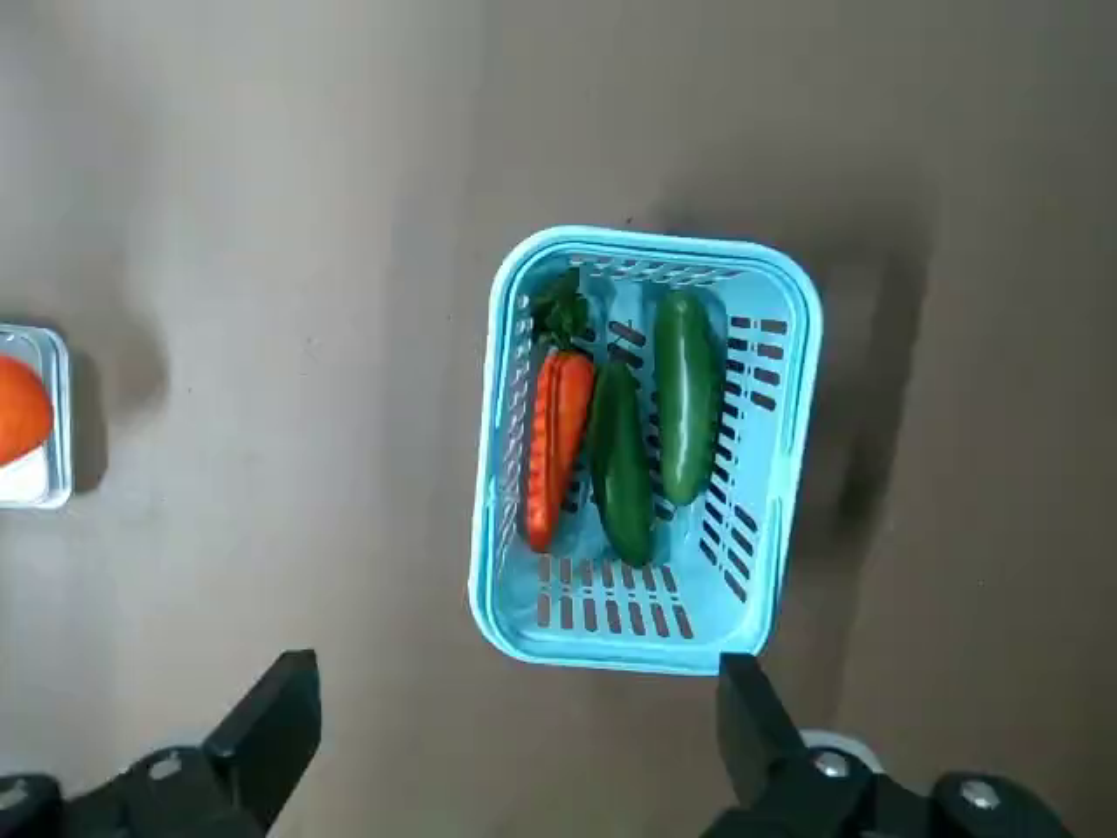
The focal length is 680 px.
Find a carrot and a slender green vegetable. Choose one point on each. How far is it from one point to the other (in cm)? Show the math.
Carrot: at (564, 388), depth ≈ 51.6 cm
Slender green vegetable: at (688, 358), depth ≈ 51.8 cm
Offset in the image plane ≈ 9.8 cm
Depth offset = 51.8 - 51.6 = 0.2 cm
Distance = sqrt(offset in the image plane^2 + depth offset^2) = sqrt(9.8^2 + 0.2^2) = 9.8 cm
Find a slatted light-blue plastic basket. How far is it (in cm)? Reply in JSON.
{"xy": [571, 606], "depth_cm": 48.6}
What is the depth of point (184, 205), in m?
0.527
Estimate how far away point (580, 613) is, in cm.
47.5
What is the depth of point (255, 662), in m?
0.599
